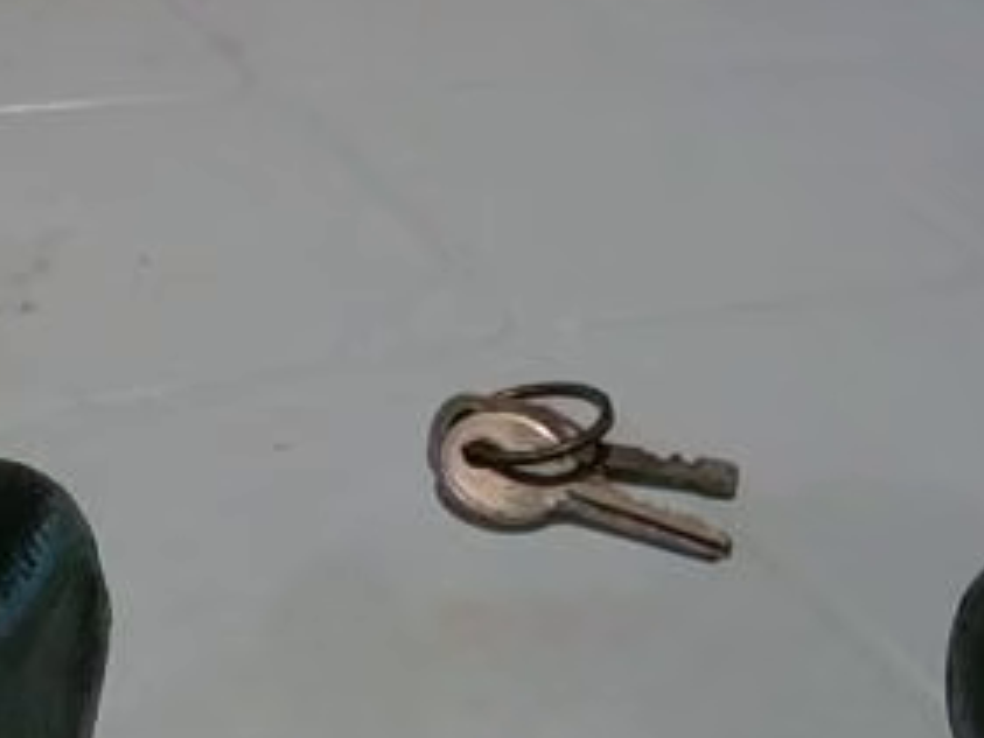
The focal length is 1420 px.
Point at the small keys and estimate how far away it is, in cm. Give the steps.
Position in the image: (562, 466)
Edge pixels: (430, 443), (735, 486)
Apparent size = √((735 − 430)² + (486 − 443)²) = 308 px
Real size ≈ 5.0 cm
Depth = focal length × real size ÷ apparent size = 1420 × 5.0 ÷ 308 = 23.1 cm
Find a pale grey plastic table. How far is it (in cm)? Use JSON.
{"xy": [372, 5], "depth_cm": 36.9}
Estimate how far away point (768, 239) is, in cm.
29.7
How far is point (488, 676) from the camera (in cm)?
19.7
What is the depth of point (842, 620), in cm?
21.2
